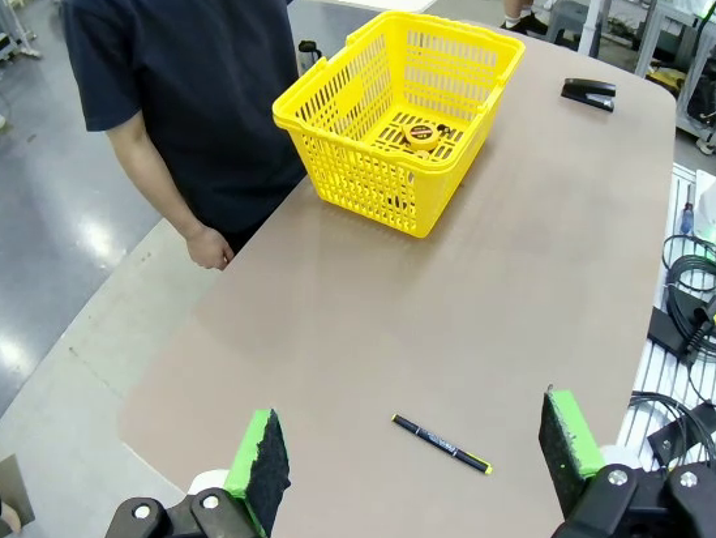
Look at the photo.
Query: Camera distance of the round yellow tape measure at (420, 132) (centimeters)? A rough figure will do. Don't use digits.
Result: eighty-one centimetres
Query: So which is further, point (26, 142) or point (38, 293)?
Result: point (26, 142)
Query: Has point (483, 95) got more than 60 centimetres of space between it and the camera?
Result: yes
